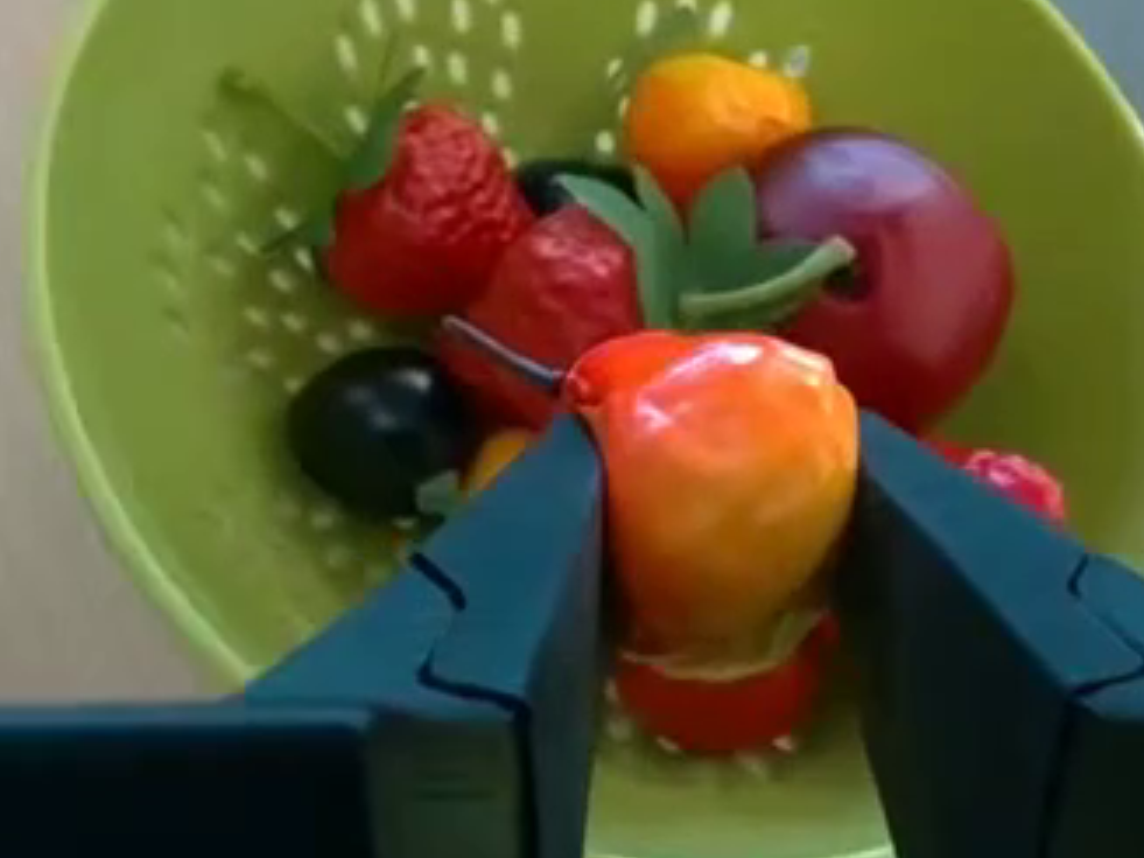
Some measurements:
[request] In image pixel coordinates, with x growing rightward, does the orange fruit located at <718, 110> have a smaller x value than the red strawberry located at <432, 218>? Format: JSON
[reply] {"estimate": "no"}
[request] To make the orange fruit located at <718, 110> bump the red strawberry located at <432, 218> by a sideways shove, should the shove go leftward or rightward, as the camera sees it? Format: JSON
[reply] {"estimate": "leftward"}
